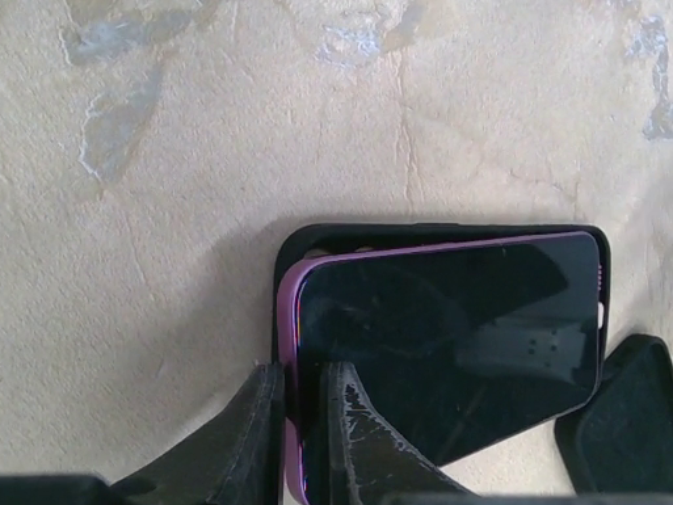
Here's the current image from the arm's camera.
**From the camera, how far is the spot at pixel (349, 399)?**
11.3 centimeters

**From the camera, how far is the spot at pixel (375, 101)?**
18.3 centimeters

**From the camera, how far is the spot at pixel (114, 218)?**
14.4 centimeters

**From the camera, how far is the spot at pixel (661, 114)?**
26.5 centimeters

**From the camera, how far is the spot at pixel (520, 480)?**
23.3 centimeters

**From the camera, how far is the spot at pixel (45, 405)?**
13.8 centimeters

